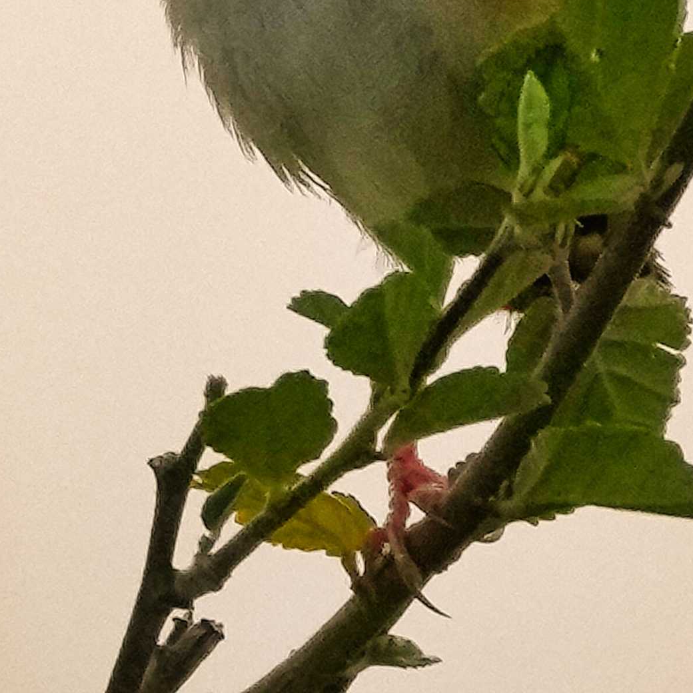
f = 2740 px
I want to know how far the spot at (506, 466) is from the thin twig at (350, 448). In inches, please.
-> 0.7 inches
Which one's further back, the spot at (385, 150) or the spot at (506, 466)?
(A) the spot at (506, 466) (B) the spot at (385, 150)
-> (B)
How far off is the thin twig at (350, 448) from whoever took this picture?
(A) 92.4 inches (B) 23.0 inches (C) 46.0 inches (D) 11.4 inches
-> (D)
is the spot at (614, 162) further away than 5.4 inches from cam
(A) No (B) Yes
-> (B)
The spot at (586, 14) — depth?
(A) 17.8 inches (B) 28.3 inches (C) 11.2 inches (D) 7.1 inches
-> (C)
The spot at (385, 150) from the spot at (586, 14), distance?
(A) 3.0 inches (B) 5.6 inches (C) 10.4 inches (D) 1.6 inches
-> (B)
